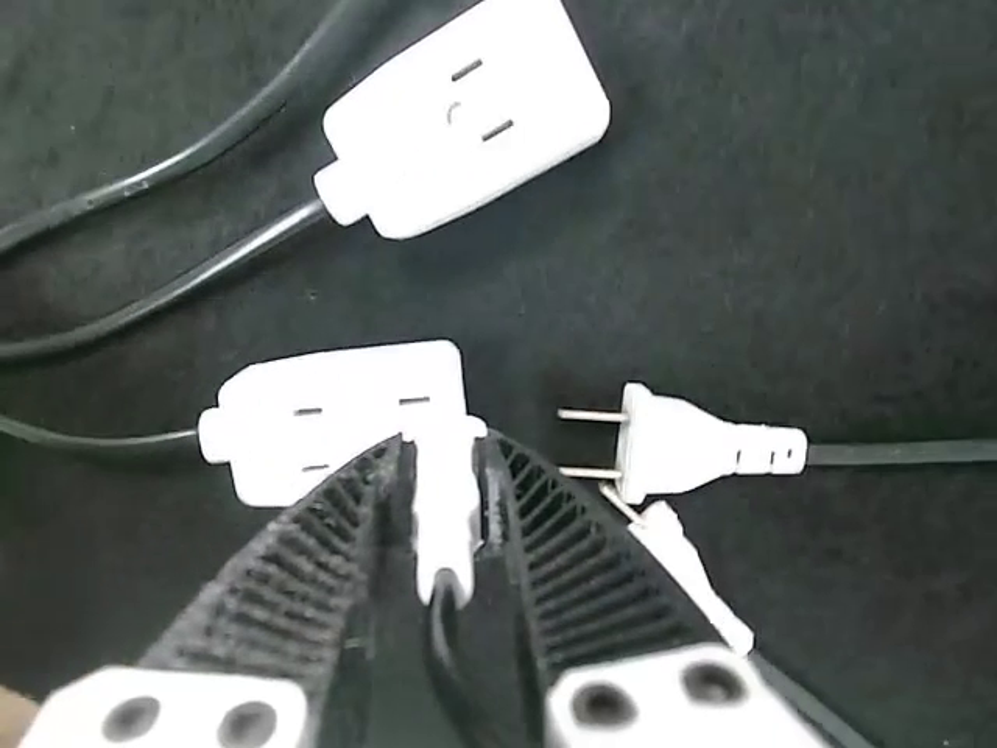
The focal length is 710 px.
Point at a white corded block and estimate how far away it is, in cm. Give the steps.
Position in the image: (292, 419)
Opposite edges: (215, 464), (449, 343)
Apparent size = √((449 - 215)² + (464 - 343)²) = 263 px
Physical size ≈ 5.2 cm
Distance from the camera = focal length × physical size / apparent size = 710 × 5.2 / 263 = 14.0 cm
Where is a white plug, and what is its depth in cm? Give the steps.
Position in the image: (496, 97)
Opposite edges: (320, 193), (582, 48)
Apparent size = √((582 - 320)² + (193 - 48)²) = 299 px
Physical size ≈ 5.5 cm
Distance from the camera = focal length × physical size / apparent size = 710 × 5.5 / 299 = 13.1 cm
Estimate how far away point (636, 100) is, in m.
0.144
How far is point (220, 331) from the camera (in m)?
0.162
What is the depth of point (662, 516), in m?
0.155
